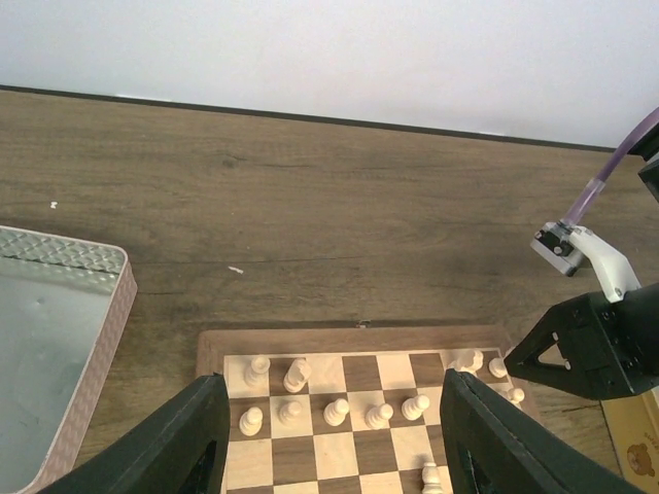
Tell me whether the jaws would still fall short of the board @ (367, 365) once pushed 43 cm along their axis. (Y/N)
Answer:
N
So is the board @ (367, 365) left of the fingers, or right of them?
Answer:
right
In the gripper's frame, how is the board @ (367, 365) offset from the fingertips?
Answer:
2.7 cm to the right, 15.9 cm down and 19.5 cm forward
